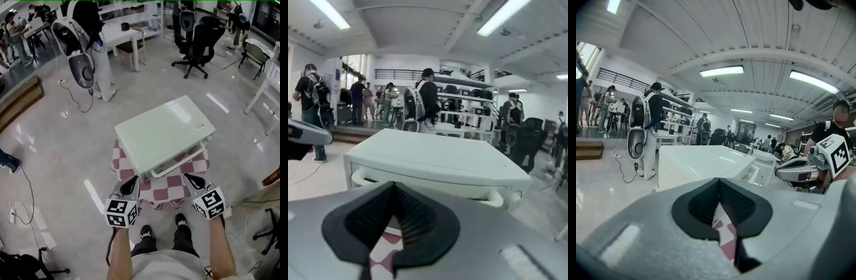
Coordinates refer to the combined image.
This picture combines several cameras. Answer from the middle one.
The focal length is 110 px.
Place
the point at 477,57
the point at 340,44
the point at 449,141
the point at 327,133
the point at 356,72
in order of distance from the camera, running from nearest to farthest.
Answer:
the point at 327,133, the point at 449,141, the point at 340,44, the point at 477,57, the point at 356,72

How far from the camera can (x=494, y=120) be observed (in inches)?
120.41

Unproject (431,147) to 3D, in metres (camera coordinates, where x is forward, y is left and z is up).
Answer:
(0.311, -0.010, -0.020)

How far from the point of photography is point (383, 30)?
1.70 meters

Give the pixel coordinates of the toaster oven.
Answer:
(438, 156)

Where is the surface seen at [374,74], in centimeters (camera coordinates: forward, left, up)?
(398.4, 218.9, 287.2)

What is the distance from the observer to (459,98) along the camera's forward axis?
2.84 metres

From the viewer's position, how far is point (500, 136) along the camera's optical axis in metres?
3.27

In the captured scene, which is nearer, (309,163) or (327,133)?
(327,133)

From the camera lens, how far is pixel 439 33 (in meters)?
2.02

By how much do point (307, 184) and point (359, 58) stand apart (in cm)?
513.0

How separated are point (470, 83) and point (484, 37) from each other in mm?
1177

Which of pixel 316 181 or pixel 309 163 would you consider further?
pixel 309 163

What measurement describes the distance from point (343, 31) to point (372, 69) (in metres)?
2.71

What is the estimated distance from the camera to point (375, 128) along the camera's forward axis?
10.748 ft

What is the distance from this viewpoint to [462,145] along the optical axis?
36.4 cm

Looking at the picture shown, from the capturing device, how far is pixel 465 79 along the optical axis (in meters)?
2.58

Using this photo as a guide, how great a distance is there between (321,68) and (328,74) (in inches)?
12.74
